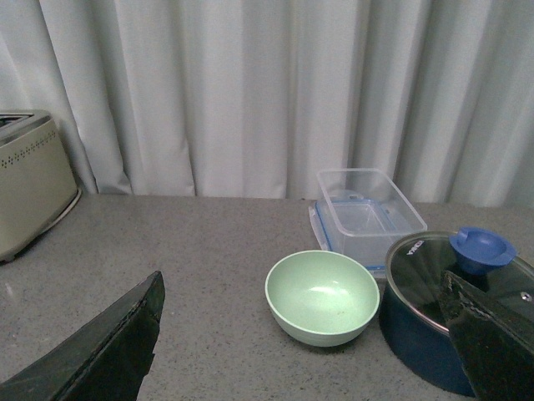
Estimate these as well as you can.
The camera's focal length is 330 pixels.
A grasp on the blue knob requires a jaw opening of about 51 millimeters.
